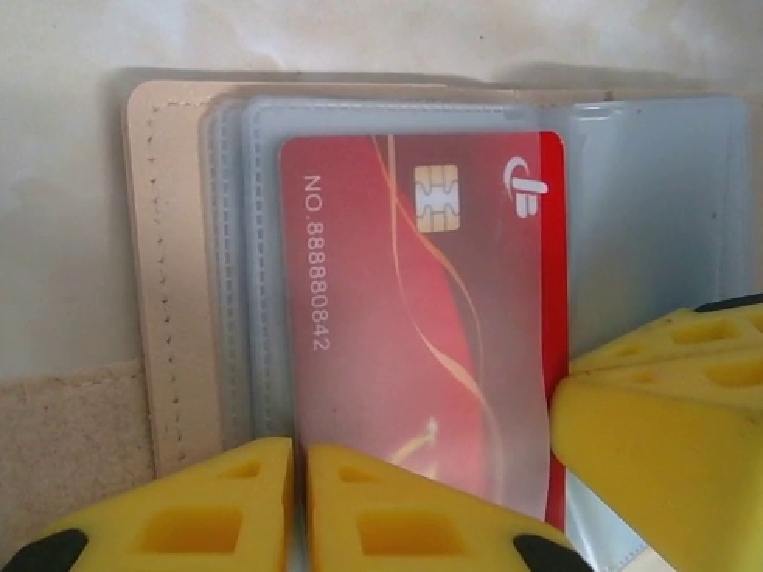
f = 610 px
[request] The red credit card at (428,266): how do the jaws need to move on all three axes to get there? Answer in a sentence.
[reply] For the jaws to reach the red credit card, they need to travel 0.8 inches right, 1.0 inches up and 0.8 inches forward.
